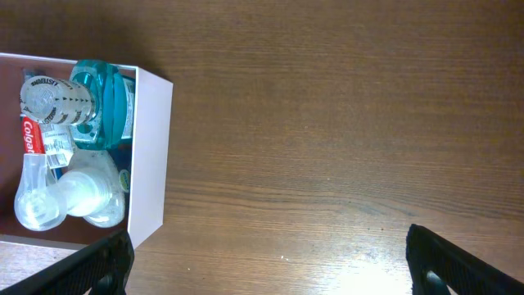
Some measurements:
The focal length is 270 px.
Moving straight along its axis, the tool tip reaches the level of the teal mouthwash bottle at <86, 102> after 13 cm.
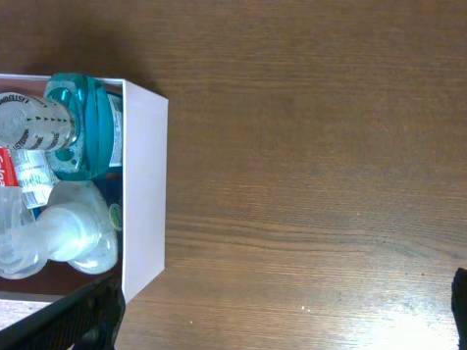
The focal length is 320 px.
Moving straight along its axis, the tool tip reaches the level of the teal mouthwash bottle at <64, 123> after 12 cm.
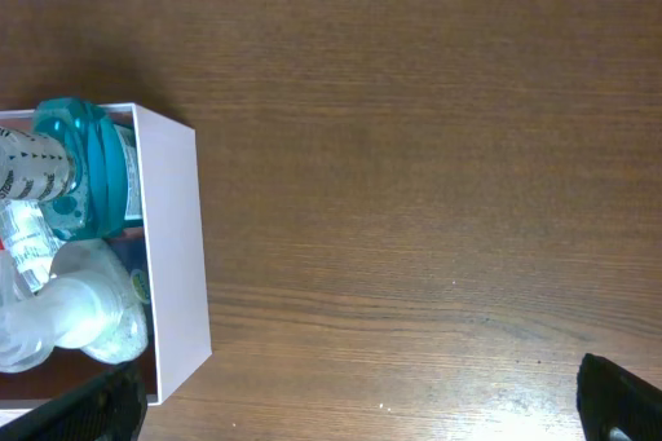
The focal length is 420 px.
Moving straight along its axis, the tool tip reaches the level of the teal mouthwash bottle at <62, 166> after 12 cm.
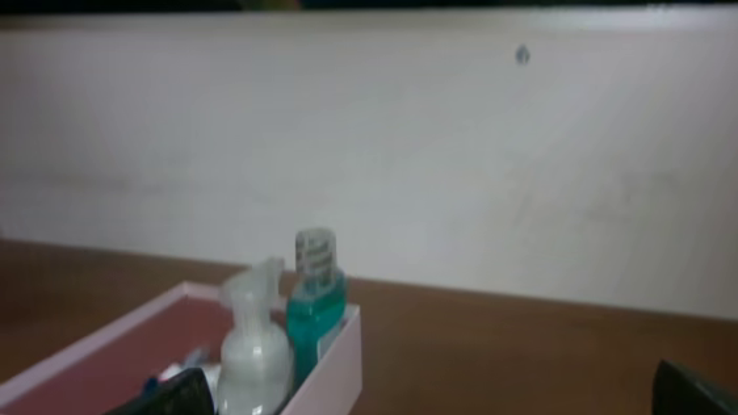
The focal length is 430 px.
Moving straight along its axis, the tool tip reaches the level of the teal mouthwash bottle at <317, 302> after 20 cm.
